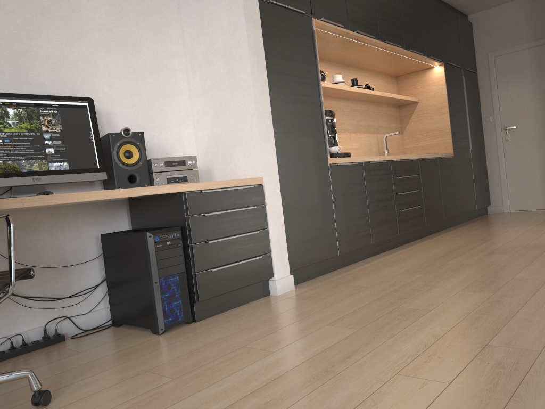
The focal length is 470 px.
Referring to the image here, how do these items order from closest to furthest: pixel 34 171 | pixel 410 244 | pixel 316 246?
pixel 34 171 → pixel 316 246 → pixel 410 244

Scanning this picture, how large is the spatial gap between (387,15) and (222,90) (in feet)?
7.17

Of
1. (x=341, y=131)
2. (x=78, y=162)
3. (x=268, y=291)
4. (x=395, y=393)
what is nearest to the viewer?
(x=395, y=393)

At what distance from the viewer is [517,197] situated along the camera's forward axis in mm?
6215

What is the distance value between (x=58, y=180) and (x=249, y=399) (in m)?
1.54

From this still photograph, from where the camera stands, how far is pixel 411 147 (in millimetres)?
5814

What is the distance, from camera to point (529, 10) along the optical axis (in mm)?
5919

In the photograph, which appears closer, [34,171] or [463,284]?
[34,171]

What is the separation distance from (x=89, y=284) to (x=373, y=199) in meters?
2.37

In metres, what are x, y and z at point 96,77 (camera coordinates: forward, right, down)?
(2.80, -1.05, -0.75)

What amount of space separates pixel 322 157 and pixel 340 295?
3.67 ft

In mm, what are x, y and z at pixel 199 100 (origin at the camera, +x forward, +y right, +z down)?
(3279, -508, -719)

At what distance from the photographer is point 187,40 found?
10.8 feet

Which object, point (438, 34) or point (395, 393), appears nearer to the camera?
point (395, 393)

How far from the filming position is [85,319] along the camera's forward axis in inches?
104

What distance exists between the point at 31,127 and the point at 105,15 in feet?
3.09

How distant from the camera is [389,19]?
4.47 m

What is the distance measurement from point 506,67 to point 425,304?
16.3ft

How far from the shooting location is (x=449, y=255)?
364cm

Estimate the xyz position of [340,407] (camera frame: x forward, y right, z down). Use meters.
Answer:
(1.40, 0.20, 0.60)

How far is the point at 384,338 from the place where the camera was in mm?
1948

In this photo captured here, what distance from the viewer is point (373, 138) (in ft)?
17.4

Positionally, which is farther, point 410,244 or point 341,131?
point 341,131
